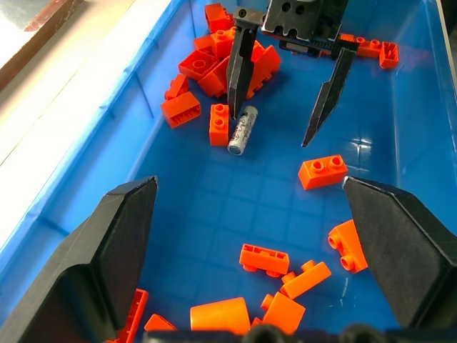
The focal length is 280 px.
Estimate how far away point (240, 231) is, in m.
0.20
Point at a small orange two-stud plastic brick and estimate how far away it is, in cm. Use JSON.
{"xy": [343, 237], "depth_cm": 17.8}
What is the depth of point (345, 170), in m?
0.20
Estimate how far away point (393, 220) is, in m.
0.07
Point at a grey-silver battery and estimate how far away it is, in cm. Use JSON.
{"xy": [237, 144], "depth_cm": 21.8}
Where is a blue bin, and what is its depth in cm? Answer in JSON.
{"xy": [390, 126], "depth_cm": 24.3}
